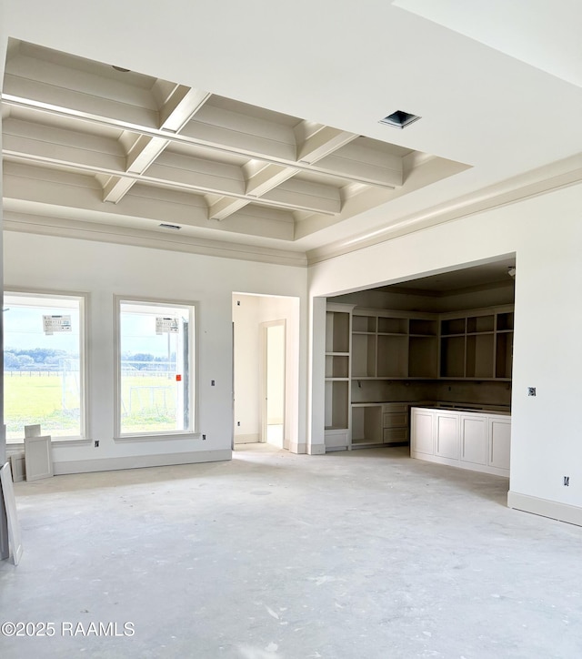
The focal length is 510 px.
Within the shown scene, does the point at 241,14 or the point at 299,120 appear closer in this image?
the point at 241,14

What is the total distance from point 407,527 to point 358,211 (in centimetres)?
357

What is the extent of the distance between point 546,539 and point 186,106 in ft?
14.7

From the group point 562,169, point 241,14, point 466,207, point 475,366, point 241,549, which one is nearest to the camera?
point 241,14

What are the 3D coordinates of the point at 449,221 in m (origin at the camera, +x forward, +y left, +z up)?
(5.70, -1.78, 1.21)

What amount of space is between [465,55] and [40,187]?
4.90 m

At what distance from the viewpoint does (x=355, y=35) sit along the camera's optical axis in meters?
2.84

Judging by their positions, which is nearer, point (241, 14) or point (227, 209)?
point (241, 14)

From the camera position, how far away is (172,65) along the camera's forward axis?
3184 mm

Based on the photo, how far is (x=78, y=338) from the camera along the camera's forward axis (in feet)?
21.7

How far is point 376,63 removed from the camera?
3.11m

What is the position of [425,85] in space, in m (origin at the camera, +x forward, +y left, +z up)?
(3.35, -0.88, 1.61)

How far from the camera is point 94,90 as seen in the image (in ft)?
13.2

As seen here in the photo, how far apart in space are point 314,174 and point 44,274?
362 cm

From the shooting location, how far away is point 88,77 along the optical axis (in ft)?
13.1

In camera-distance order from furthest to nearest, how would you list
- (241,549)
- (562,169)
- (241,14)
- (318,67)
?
(562,169) > (241,549) > (318,67) > (241,14)

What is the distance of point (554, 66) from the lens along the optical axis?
3.20 metres

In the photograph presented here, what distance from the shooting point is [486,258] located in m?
5.36

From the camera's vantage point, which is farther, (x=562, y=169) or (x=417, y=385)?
(x=417, y=385)

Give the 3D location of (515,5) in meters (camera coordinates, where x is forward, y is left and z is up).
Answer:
(2.80, -1.24, 1.79)

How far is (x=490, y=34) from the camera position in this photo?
290 cm

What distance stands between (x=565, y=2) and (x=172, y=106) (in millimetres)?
2753

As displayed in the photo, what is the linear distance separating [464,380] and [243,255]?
4.83m
